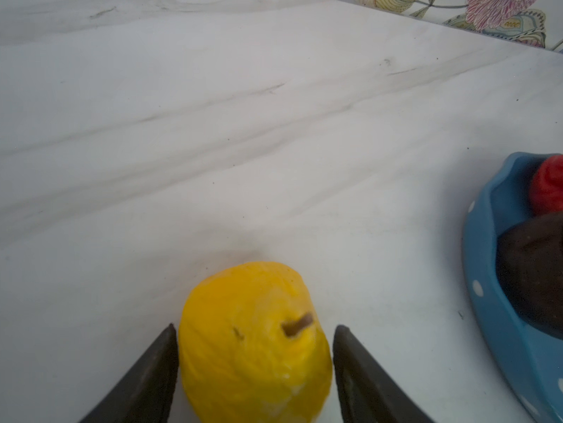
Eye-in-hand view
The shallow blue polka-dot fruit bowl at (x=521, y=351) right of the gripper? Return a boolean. True
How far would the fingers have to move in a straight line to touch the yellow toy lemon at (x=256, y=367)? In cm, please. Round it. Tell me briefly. 3cm from the fingertips.
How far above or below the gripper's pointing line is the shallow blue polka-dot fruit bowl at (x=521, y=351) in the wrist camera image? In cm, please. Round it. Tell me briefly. Nudge it 2cm down.
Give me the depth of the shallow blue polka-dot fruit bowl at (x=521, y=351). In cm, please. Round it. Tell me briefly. 11cm from the camera.
